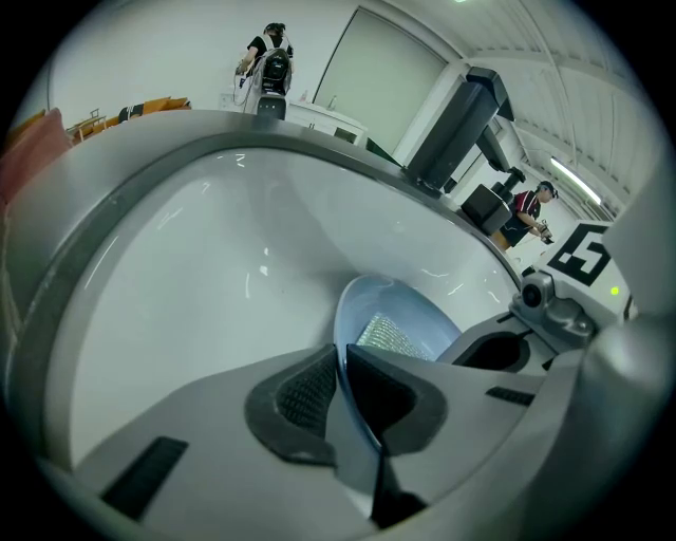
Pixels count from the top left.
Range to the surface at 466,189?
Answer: 282.3 centimeters.
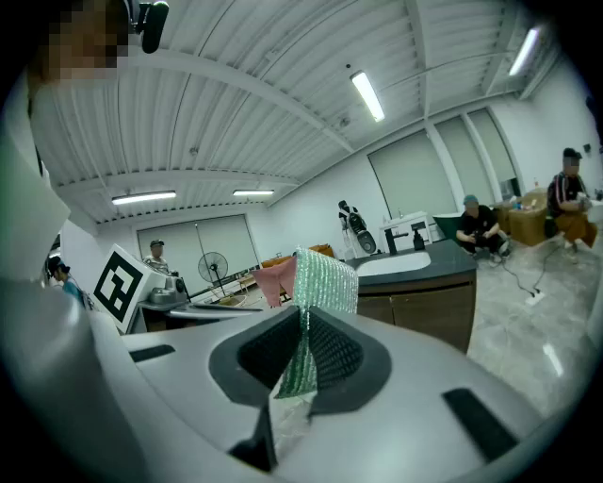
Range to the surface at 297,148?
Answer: 270.5 centimeters.
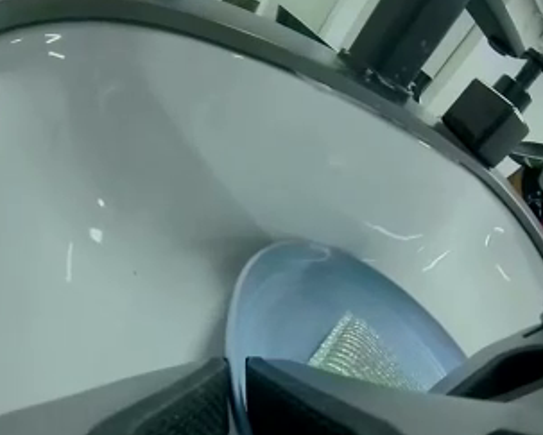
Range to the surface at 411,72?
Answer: 18.5 centimeters.
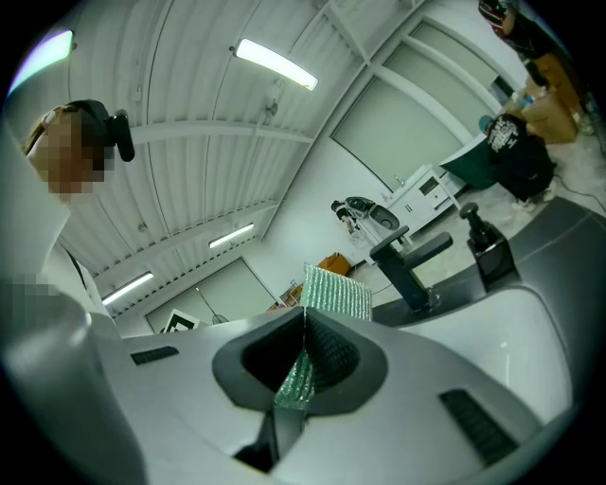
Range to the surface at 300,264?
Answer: 455.7 centimeters.
